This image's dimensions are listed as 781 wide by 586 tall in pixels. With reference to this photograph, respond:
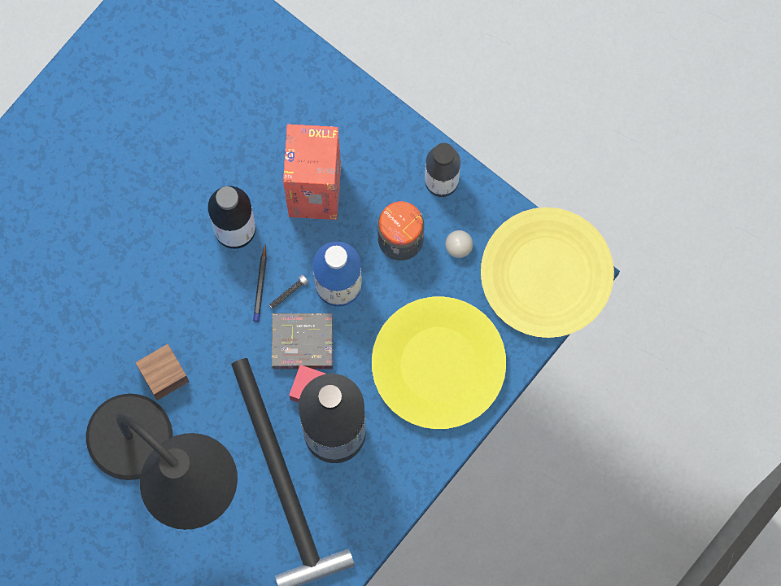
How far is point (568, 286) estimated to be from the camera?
12.478 ft

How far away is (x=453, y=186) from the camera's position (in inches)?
149.54

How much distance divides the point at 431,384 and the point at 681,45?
1.21 meters

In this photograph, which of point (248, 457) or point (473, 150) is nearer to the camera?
point (248, 457)

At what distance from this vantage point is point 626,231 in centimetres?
466.3

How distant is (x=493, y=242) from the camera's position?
3801 millimetres

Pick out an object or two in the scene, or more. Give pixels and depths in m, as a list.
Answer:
- bolt (289,291): 3.794 m
- ball (459,244): 3.780 m

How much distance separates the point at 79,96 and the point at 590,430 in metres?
1.20

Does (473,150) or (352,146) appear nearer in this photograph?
(352,146)

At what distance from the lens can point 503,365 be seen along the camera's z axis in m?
3.76

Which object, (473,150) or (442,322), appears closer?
(442,322)

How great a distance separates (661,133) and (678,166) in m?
0.07

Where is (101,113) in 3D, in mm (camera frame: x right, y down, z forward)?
(-421, -261, 3860)

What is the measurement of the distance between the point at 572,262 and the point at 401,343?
0.895 feet

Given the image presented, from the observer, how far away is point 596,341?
4.62 metres

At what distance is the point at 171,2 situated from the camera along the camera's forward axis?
3.89m

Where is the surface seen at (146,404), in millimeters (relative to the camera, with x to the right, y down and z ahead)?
(-346, 158, 3754)

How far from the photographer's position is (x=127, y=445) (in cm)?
374.2
